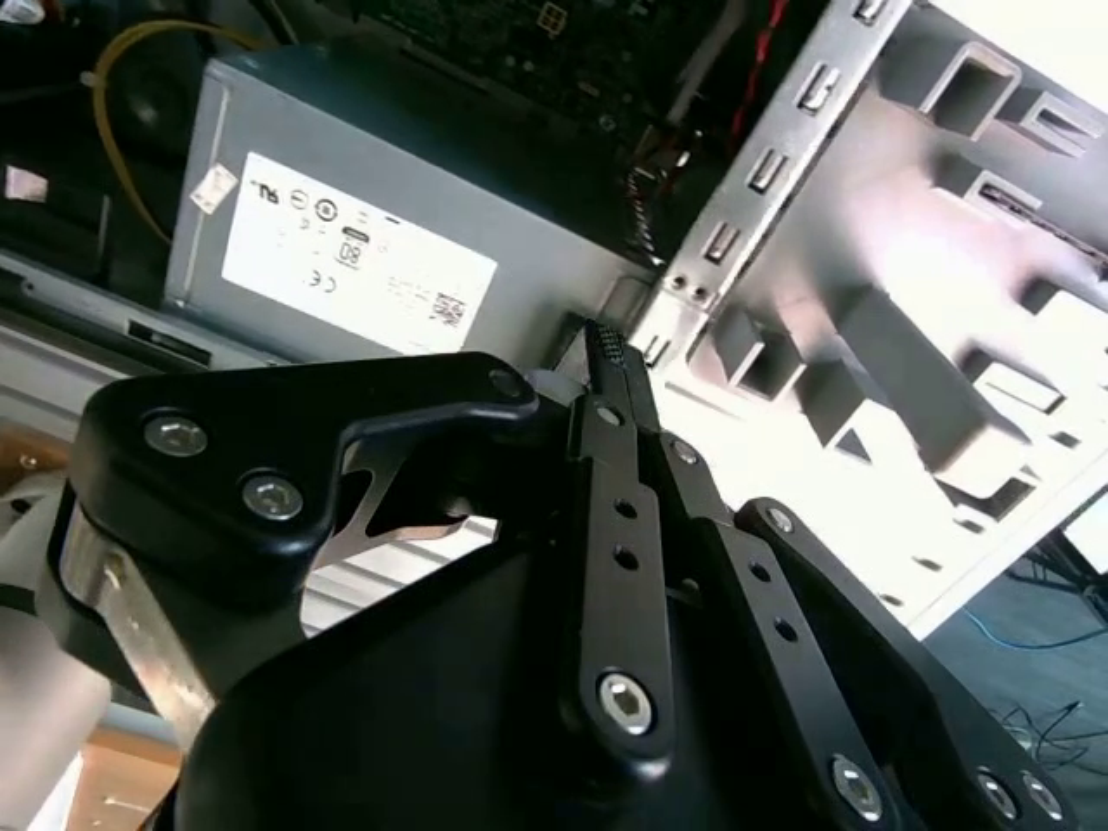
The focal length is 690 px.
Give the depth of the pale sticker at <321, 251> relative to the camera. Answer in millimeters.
211 mm

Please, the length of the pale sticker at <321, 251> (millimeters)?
78 mm

